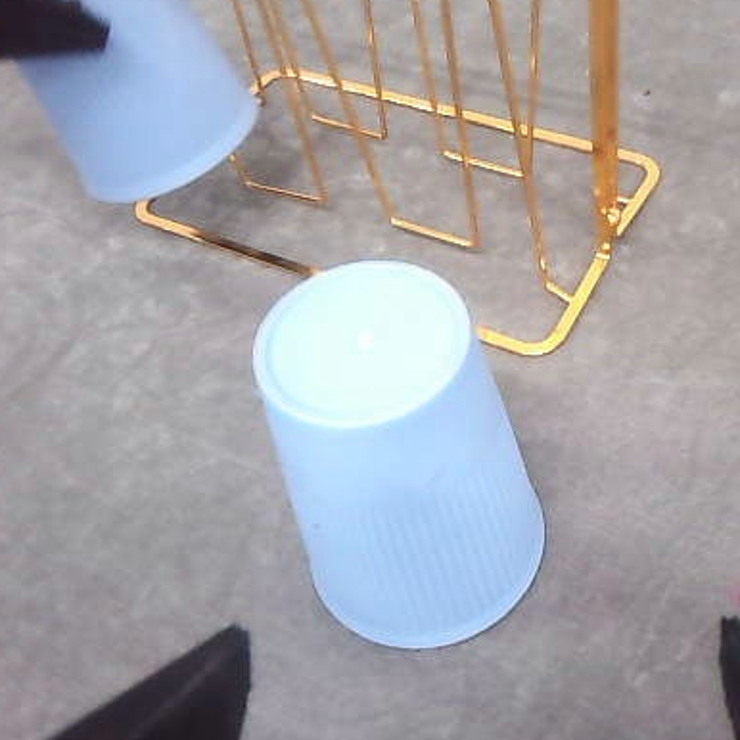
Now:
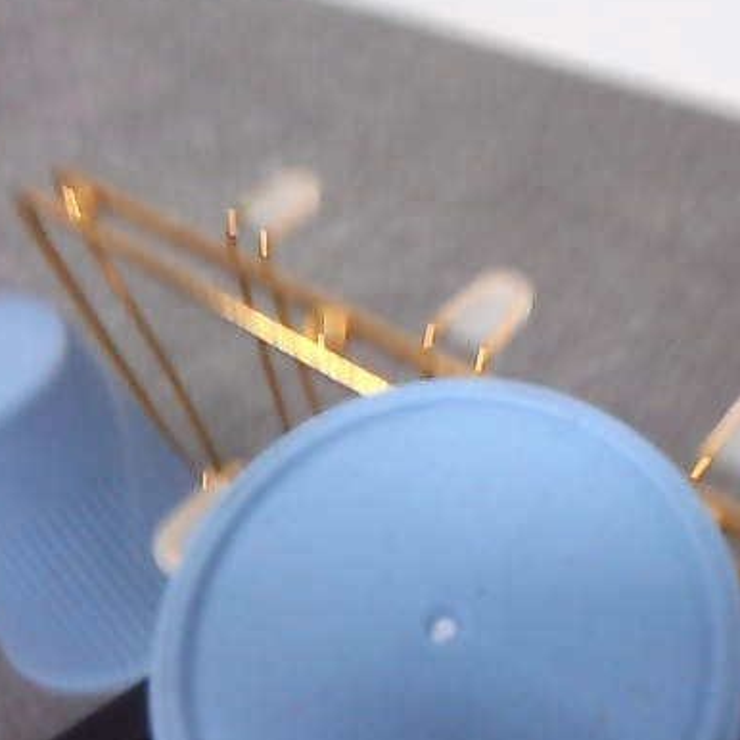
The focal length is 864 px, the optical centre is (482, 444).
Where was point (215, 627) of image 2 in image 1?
moved
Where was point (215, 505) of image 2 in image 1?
moved
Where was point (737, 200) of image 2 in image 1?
out of view
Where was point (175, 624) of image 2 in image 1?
moved
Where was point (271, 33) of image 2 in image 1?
out of view
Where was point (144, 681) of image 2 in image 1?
on the gripper
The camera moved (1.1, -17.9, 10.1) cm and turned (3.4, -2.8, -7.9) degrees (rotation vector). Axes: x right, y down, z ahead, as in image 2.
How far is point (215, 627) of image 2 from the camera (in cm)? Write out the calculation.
In image 1: it moved, so can't triangulate
Estimated depth: about 8.4 cm
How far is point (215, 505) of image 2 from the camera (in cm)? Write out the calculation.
In image 1: it moved, so can't triangulate
Estimated depth: about 8.9 cm
